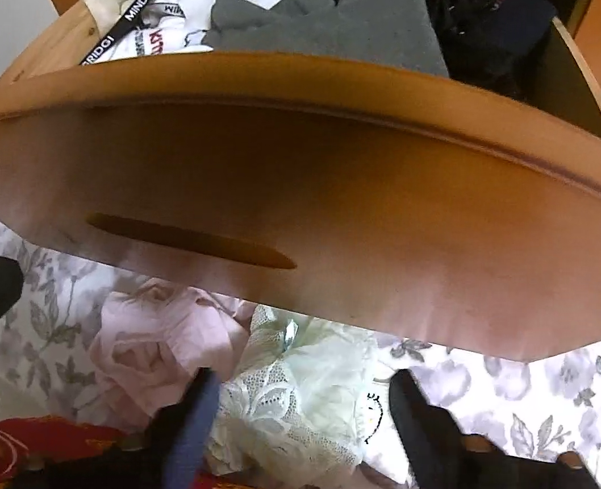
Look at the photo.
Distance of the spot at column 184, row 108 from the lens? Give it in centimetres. Its depth is about 6.5 cm.
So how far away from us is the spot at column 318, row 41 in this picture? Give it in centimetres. Maybe 15.8 cm.
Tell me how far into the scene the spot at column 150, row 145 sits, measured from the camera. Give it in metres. I'd say 0.079 m.
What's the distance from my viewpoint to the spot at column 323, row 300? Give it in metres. I'd estimate 0.154 m.
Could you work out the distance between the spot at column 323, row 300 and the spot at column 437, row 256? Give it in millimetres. 72 mm or so.
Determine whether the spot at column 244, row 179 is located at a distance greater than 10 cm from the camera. nope
